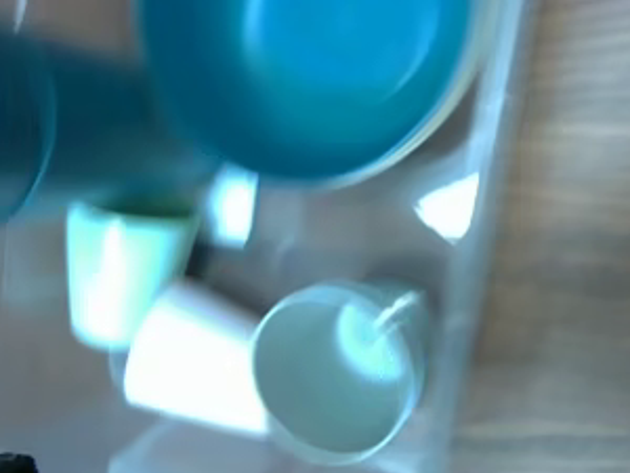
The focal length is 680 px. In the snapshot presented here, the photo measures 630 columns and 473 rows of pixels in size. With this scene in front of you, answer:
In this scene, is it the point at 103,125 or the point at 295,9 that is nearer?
the point at 103,125

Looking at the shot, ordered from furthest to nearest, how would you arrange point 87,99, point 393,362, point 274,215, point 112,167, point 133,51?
point 133,51 → point 274,215 → point 393,362 → point 112,167 → point 87,99

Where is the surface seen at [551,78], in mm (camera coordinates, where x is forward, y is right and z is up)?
(354, 126, 83)

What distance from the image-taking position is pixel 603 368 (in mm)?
358

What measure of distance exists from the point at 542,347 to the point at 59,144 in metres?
0.27

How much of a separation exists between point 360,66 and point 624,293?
0.18 meters

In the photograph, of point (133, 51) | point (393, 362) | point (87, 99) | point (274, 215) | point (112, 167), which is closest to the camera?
point (87, 99)

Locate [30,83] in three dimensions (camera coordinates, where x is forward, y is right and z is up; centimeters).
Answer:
(28.6, -11.6, 6.3)

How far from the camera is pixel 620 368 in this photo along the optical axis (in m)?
0.35

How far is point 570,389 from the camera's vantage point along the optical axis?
36.6 cm

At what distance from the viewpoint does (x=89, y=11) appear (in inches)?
18.47

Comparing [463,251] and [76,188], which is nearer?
[76,188]

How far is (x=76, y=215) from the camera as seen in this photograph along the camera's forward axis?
38.4 cm

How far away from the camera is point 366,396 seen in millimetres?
363

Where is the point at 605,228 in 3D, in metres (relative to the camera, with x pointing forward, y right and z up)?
(0.351, 0.154, 0.004)

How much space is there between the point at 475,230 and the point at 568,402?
108 mm

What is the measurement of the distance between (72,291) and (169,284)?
0.06m

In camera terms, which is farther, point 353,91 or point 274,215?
point 274,215

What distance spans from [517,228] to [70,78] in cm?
23.7

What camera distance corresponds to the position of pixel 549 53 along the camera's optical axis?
1.160 feet

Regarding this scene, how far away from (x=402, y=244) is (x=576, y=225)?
0.321 ft

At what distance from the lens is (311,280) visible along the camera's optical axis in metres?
0.42

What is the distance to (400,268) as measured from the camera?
1.307ft
